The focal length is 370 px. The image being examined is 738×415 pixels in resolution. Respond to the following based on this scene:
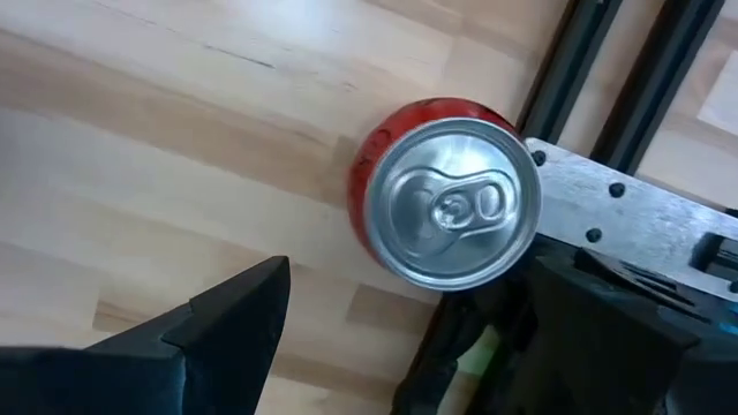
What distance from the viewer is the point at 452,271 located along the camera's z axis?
0.390 ft

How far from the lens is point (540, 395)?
0.122 meters

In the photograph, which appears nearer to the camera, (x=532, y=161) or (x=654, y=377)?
(x=654, y=377)

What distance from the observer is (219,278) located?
9.60 inches

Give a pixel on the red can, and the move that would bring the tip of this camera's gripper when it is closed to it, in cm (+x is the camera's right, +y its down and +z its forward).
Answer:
(447, 193), offset (1.1, -2.4, 0.3)

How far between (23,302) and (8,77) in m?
0.140

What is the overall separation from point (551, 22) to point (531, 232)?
15.8 cm

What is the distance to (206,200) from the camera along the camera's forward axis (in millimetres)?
231

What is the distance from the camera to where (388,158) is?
10.9 centimetres

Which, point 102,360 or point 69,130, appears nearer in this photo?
point 102,360

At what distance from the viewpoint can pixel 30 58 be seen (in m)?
0.205

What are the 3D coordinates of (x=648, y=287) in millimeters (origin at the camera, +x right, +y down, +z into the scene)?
(97, 27, 131)

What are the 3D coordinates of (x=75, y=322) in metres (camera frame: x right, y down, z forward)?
(-0.199, 0.074, 0.245)

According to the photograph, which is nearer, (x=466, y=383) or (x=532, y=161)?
(x=532, y=161)

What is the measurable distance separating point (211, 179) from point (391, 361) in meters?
0.174

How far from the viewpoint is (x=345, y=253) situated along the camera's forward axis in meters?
0.244

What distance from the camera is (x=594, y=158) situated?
0.227m

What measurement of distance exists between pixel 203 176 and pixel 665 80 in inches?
10.89
